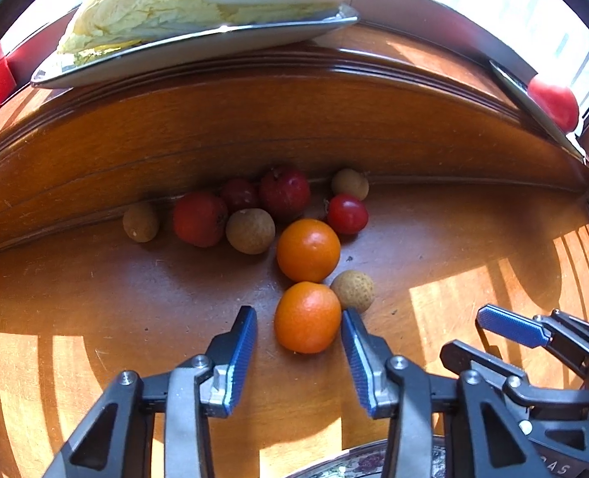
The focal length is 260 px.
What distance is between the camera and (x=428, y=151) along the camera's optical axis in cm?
16.4

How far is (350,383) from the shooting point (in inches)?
4.75

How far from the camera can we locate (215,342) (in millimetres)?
90

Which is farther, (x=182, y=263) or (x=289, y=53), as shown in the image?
(x=182, y=263)

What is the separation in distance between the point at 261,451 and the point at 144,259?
0.430 feet

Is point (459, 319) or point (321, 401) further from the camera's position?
point (459, 319)

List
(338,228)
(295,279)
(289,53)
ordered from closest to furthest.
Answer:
(289,53) → (295,279) → (338,228)

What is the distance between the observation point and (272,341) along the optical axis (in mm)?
127

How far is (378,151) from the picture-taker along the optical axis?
158 mm

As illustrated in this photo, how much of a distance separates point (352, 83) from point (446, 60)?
0.121 m

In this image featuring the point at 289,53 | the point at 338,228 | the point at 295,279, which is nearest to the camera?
the point at 289,53

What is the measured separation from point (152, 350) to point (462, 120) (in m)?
0.247

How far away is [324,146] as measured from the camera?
146mm

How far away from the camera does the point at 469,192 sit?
8.00 inches

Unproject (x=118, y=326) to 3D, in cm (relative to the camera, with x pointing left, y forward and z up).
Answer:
(10.5, 11.7, -5.1)

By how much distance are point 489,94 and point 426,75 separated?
6.9cm

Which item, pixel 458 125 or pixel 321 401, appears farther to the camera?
pixel 458 125

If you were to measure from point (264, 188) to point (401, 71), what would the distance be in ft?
0.346

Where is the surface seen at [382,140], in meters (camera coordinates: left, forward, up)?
(-0.057, 0.149, 0.065)

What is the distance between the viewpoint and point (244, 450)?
9.7 centimetres

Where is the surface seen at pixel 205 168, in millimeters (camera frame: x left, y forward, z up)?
(53, 141, 42)

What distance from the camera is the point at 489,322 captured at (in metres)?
0.131

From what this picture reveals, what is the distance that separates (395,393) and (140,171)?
164mm
